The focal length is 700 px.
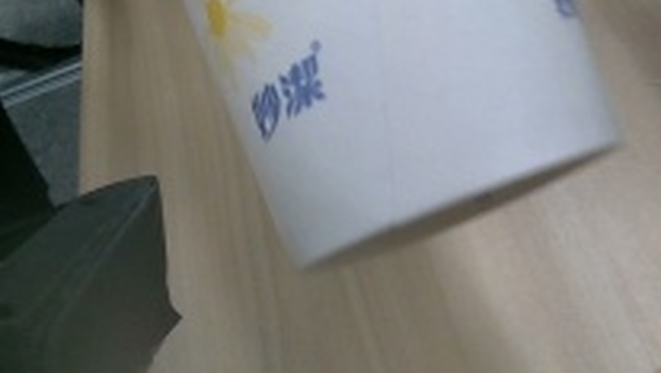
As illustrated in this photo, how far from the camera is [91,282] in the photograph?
69 millimetres

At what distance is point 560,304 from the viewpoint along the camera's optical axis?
17.6 centimetres

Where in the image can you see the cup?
[394,14]

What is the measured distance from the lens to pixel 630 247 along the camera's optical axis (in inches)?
7.07

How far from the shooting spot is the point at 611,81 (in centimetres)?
21.1

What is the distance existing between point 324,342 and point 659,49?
0.138 meters

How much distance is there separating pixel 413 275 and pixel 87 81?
0.163 metres

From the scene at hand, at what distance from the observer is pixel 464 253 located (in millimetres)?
192

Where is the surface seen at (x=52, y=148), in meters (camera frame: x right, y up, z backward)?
(-0.486, 0.068, -1.243)

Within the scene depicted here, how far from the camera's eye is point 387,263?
197 millimetres

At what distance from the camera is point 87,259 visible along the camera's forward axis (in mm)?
72

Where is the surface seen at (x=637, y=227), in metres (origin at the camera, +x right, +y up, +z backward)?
(0.082, -0.011, -0.182)

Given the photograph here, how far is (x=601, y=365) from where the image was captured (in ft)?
0.542

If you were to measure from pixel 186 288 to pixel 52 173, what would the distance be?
3.550 feet
